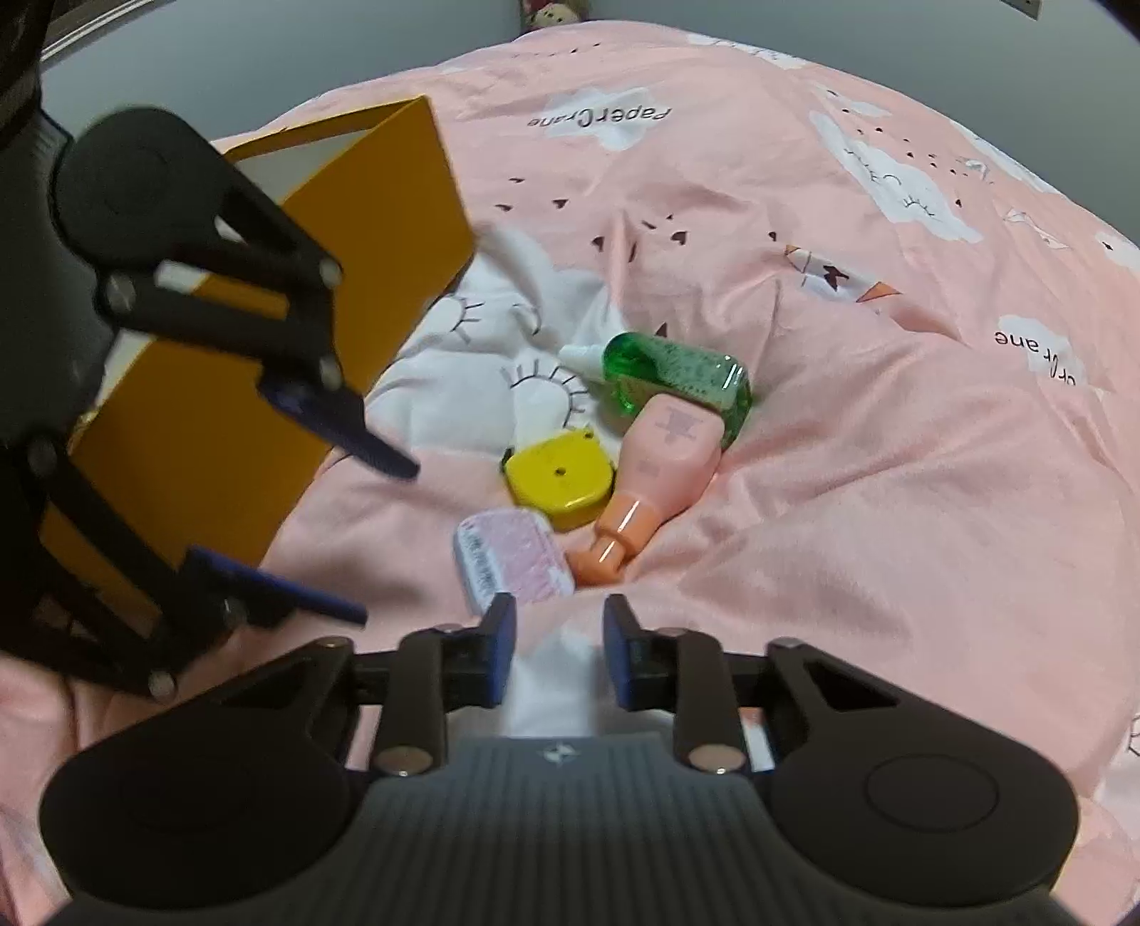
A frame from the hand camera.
Question: To list the bedcover located at <891, 499> after the orange cap located at <630, 523> when naming things across the image from one edge to the other, which edge, left or right, do you begin at?
Answer: left

Question: Suppose the arm on whichever side of the frame is closer handles the bedcover located at <891, 499>. Is that the left-side arm?
Answer: no

